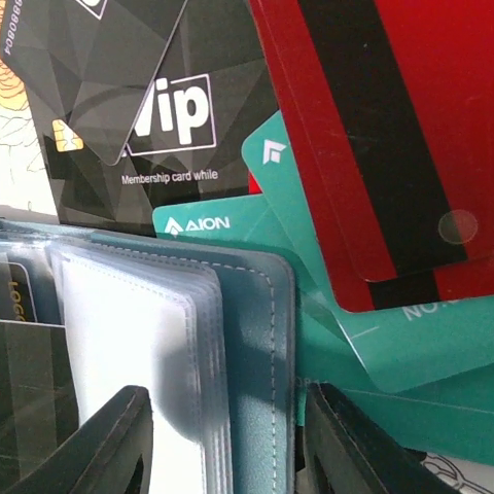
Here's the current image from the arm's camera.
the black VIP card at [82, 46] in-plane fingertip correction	Left 4 centimeters / up 7 centimeters
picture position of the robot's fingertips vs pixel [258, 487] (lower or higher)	Higher
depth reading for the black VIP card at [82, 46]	11 centimeters
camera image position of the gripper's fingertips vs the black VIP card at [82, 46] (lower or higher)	Lower
